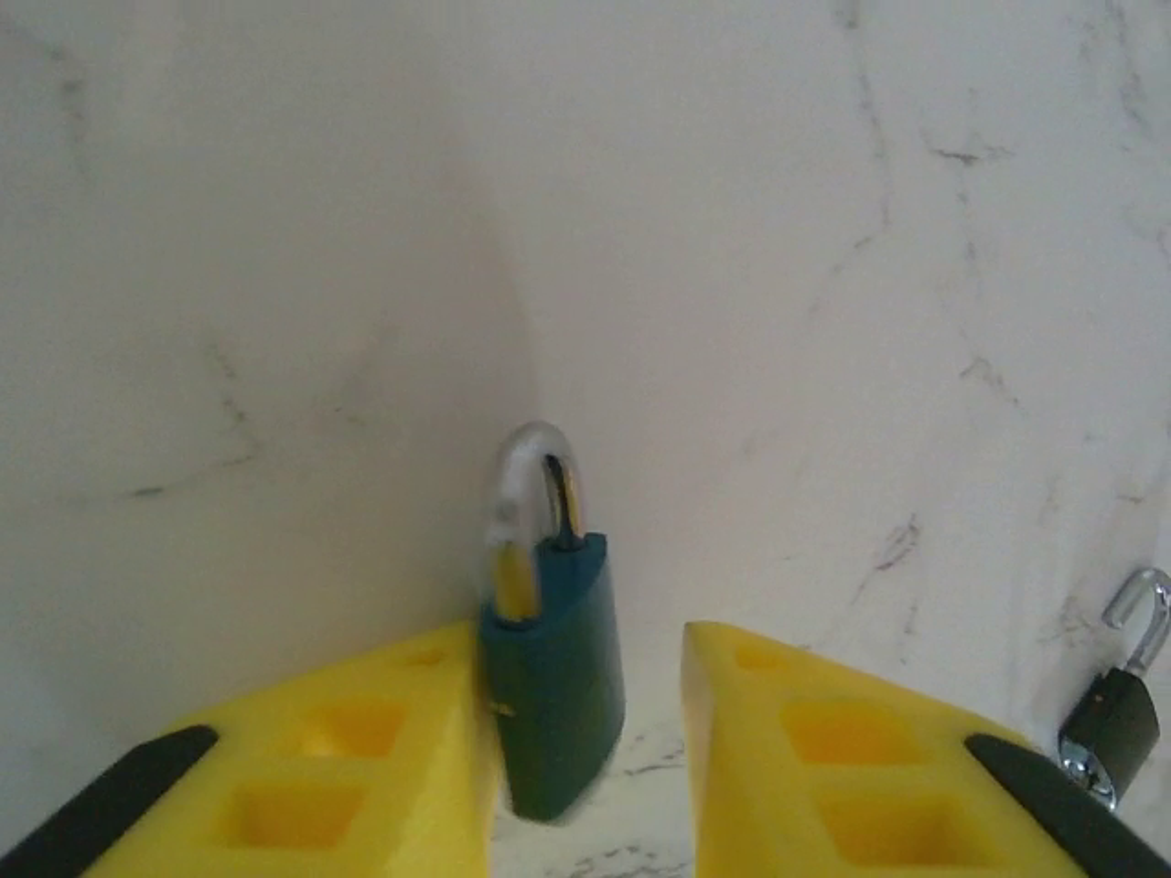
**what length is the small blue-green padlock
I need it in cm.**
4.8

